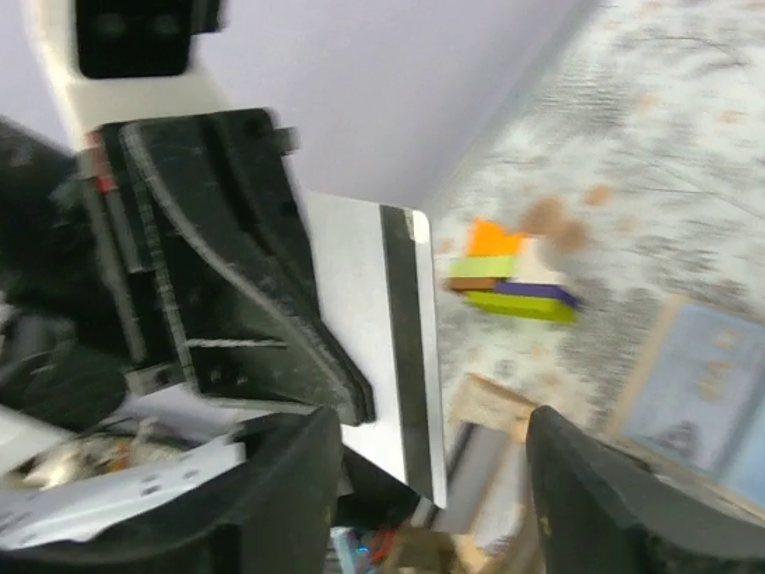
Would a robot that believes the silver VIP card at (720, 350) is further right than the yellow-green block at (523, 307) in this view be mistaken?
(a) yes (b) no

b

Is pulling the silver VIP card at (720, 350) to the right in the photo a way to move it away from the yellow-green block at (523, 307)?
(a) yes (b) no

a

